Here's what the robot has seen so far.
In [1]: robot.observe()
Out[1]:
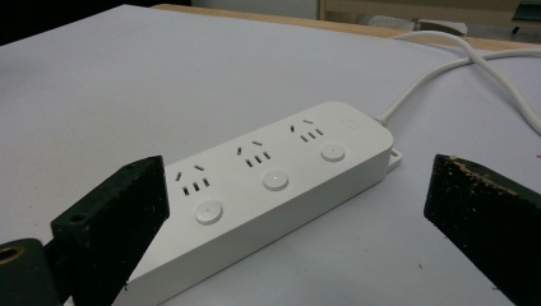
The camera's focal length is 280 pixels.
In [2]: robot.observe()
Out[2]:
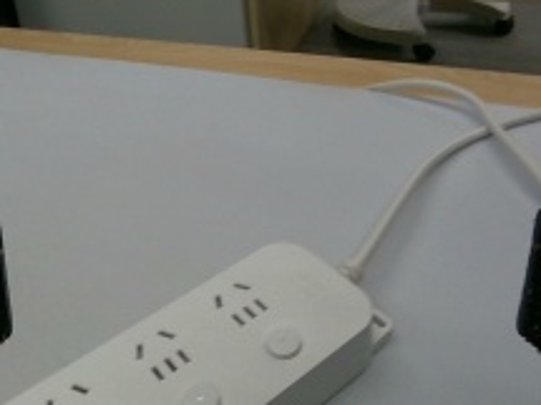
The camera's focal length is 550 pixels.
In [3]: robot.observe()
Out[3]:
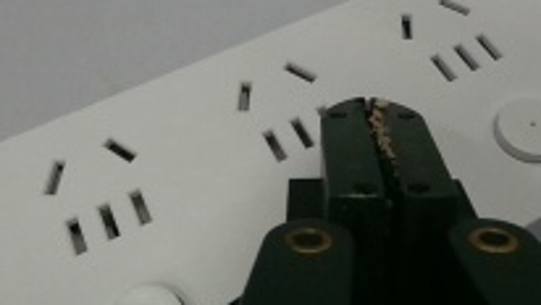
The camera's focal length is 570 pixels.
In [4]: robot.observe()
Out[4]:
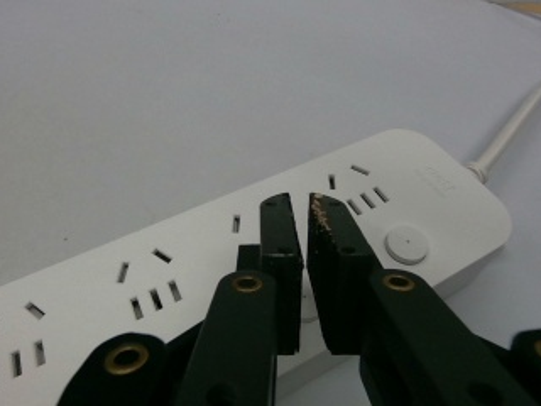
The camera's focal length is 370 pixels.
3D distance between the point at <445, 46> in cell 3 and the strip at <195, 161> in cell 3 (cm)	6.1
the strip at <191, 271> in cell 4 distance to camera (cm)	12.0
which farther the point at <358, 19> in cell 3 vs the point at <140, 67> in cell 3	point at <140, 67> in cell 3
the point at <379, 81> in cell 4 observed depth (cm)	22.8
